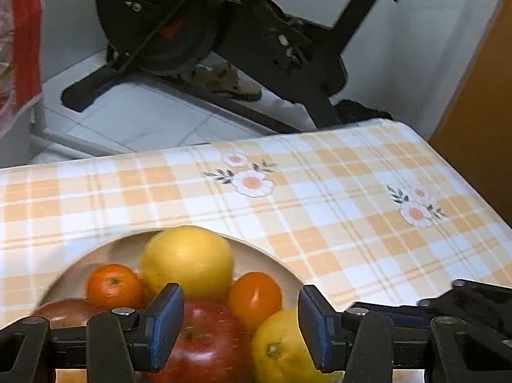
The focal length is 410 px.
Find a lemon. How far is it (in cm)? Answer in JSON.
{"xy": [193, 256], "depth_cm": 24.3}
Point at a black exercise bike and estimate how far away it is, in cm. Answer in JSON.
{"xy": [165, 14], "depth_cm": 113.0}
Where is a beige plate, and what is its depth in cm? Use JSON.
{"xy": [126, 249], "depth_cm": 27.5}
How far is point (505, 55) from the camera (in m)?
0.579
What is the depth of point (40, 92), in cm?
91.5
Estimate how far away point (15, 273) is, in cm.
26.7
